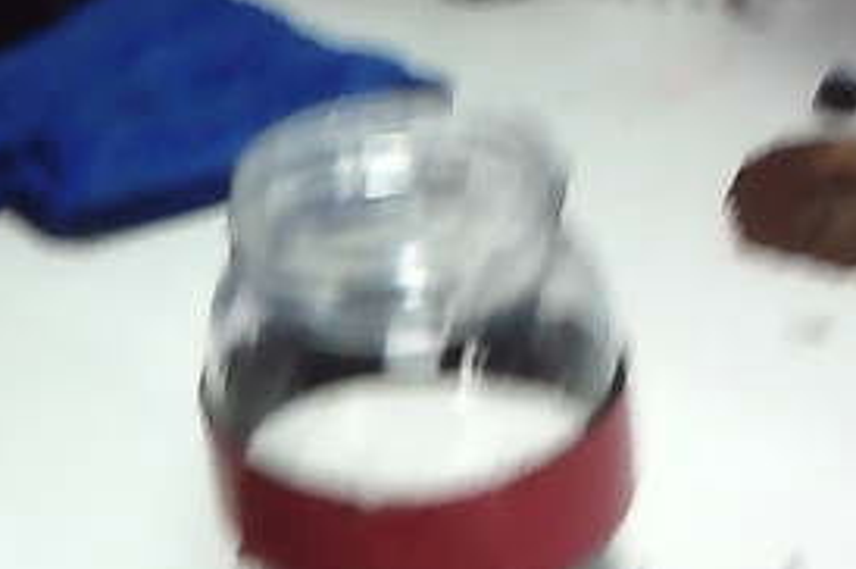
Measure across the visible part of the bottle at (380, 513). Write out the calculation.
True size ≈ 5.6 cm
Opposite edges: (239, 536), (628, 475)
Size in pixels = √((628 - 239)² + (536 - 475)²) = 394 px
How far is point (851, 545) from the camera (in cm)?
31.0
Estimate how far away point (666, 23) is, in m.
0.61
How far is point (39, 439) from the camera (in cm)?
38.6
